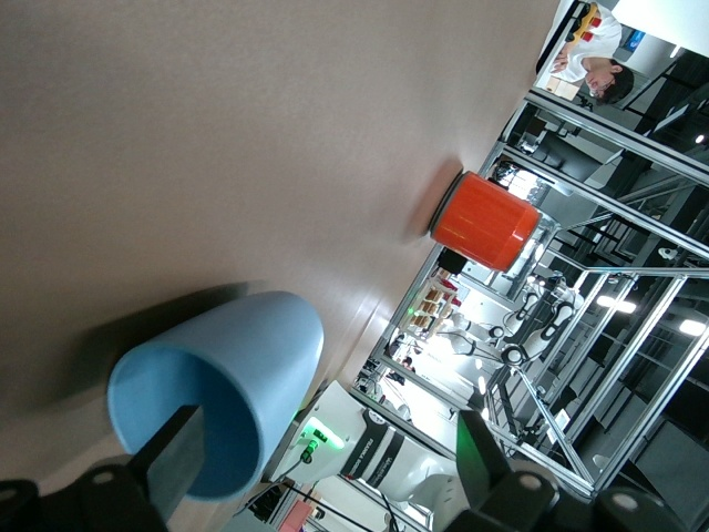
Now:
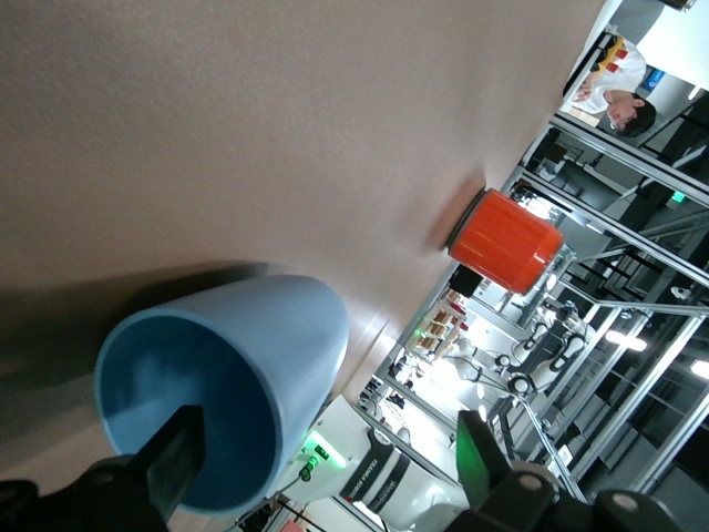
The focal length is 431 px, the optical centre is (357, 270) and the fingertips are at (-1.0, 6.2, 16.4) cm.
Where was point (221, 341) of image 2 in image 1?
[207, 364]
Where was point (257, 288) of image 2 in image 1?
[237, 312]
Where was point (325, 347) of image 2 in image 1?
[298, 358]
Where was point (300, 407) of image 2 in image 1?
[278, 411]
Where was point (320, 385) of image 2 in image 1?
[296, 390]
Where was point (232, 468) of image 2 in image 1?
[228, 464]
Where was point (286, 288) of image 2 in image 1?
[263, 309]
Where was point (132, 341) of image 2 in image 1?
[134, 369]
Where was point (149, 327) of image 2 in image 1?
[147, 356]
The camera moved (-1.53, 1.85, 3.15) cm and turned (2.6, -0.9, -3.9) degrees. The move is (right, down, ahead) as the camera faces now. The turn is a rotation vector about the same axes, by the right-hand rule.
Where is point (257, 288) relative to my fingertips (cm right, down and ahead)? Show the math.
Match in image 1: (237, 312)
Lens distortion: small
With the camera's turn undone = (237, 312) rotated by (-2.6, 0.9, 3.9) degrees = (240, 324)
Shift in y = 324 - 288 = 36 px
Pixels from centre = 324 - 270 = 54 px
Depth = (focal length * move down - pixels from centre * move ahead) / shift = (431 * 1.85 - 54 * 3.15) / 36 = (797.35 - 170.1) / 36 = 627.25 / 36 = 17.4 cm
Right of the camera = (x - centre x) * depth / focal length = (257 - 357) * 17.4 / 431 = -4.0 cm
Down from the camera = (y - centre y) * depth / focal length = (288 - 270) * 17.4 / 431 = 0.7 cm
From the fingertips = (right, down, depth) - fingertips = (-4.0, 0.7, 17.4) - (-1.0, 6.2, 16.4) = (-3.0, -5.5, 1.0) cm
Between the fingers? no
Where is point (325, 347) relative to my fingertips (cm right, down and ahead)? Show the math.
Match in image 1: (298, 358)
Lens distortion: small
With the camera's turn undone = (298, 358) rotated by (-2.6, 0.9, 3.9) degrees = (298, 374)
Shift in x = 298 - 325 = -27 px
Pixels from centre = 298 - 357 = -59 px
Depth = (focal length * move right - pixels from centre * move ahead) / shift = (431 * (-1.53) - (-59) * 3.15) / (-27) = (-659.43 - (-185.85)) / (-27) = -473.58 / (-27) = 17.5 cm
Right of the camera = (x - centre x) * depth / focal length = (325 - 357) * 17.5 / 431 = -1.3 cm
Down from the camera = (y - centre y) * depth / focal length = (347 - 270) * 17.5 / 431 = 3.1 cm
From the fingertips = (right, down, depth) - fingertips = (-1.3, 3.1, 17.5) - (-1.0, 6.2, 16.4) = (-0.3, -3.1, 1.1) cm
Between the fingers? no
